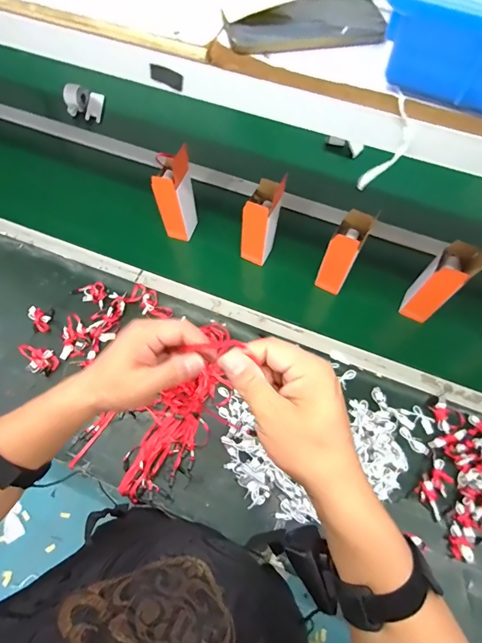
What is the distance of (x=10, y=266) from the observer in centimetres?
92.8

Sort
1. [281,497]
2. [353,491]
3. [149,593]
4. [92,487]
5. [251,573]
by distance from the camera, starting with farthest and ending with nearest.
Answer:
[92,487] → [281,497] → [251,573] → [149,593] → [353,491]

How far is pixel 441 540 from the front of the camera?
0.689 metres

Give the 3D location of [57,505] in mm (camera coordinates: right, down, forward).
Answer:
(-669, 671, 1376)

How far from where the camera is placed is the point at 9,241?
3.178 feet

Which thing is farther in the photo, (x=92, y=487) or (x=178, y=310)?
(x=92, y=487)

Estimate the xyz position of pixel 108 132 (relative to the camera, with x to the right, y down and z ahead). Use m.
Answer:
(-0.397, -0.565, 1.155)

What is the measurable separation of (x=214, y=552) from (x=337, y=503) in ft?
0.724

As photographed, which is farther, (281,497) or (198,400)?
(198,400)

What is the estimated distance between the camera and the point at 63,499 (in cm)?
138.0

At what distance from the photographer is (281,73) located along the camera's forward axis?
38.3 centimetres

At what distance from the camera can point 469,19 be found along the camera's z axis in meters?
0.275

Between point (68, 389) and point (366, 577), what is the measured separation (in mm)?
296

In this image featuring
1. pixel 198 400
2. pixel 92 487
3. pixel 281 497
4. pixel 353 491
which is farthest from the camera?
pixel 92 487

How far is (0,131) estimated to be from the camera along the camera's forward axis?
1.206 metres

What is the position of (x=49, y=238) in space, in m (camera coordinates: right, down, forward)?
(-0.488, -0.211, 0.971)

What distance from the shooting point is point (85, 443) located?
75.0cm

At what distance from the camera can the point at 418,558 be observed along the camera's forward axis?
27.8cm

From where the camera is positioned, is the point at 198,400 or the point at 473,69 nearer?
the point at 473,69

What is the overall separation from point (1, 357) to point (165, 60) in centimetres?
72.3

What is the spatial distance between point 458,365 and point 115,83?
1177 millimetres

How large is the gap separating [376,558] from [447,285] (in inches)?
22.67

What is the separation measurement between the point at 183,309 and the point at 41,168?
788 mm
